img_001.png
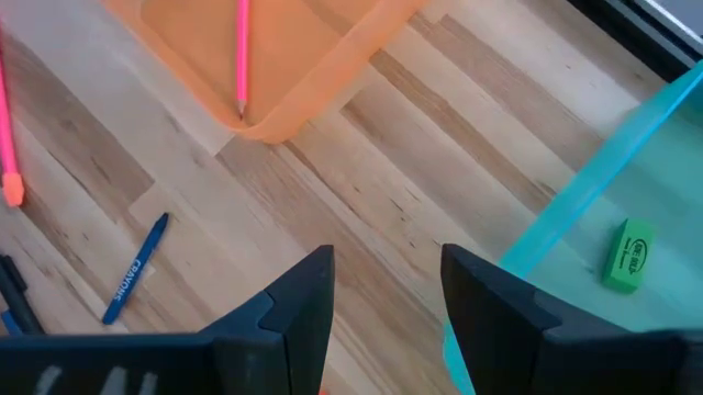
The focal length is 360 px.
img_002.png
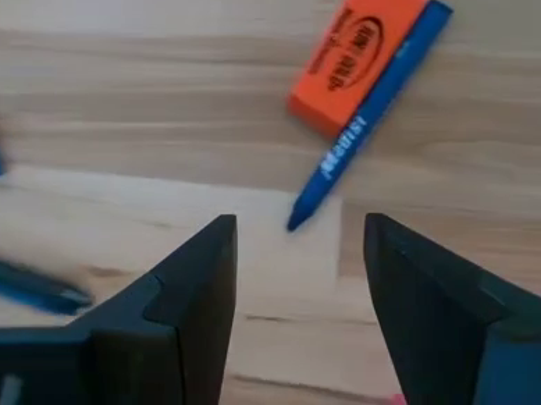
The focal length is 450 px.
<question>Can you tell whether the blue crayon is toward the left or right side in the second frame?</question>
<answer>right</answer>
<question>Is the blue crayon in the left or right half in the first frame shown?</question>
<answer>left</answer>
